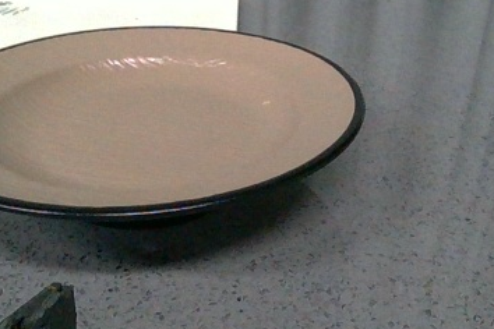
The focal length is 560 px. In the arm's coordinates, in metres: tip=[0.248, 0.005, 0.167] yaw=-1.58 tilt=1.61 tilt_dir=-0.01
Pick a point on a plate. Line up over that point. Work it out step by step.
Plate: pixel (154, 121)
Where the gripper would land: below the picture
Offset right in the picture ~ -0.062 m
Offset up in the picture ~ 0.219 m
Picture right, in the arm's axes = (cos(yaw), sin(yaw)) = (cos(-1.58), sin(-1.58)) = (-0.009, -1.000)
Picture up, in the arm's axes = (-sin(yaw), cos(yaw)) = (1.000, -0.009)
Move = offset right * picture right + offset up * picture up = -0.062 * (-0.009, -1.000) + 0.219 * (1.000, -0.009) = (0.220, 0.060) m
Goal = tip + move = (0.248, 0.005) + (0.220, 0.060) = (0.468, 0.065) m
Distance to move = sqrt(0.220**2 + 0.060**2) = 0.228 m
Already lined up (within 0.02 m)? 0.228 >= 0.02, so no
